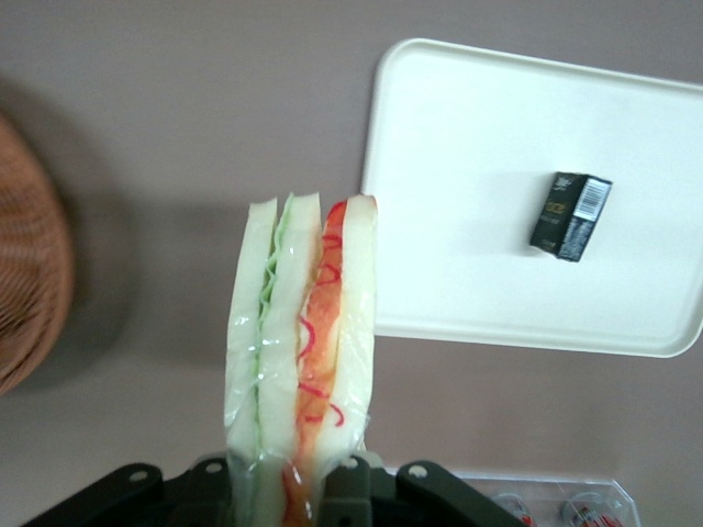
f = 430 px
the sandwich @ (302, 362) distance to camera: 0.118m
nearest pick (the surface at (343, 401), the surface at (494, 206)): the surface at (343, 401)
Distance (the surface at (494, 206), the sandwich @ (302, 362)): 0.329m
